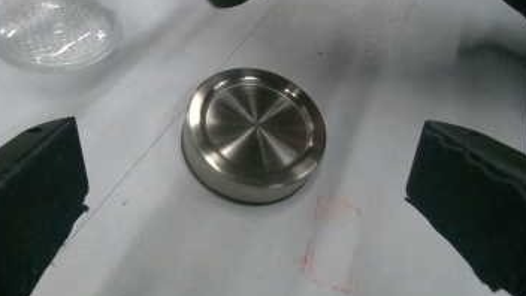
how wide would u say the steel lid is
approximately 0.068 m
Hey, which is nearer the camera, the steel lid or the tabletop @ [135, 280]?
the tabletop
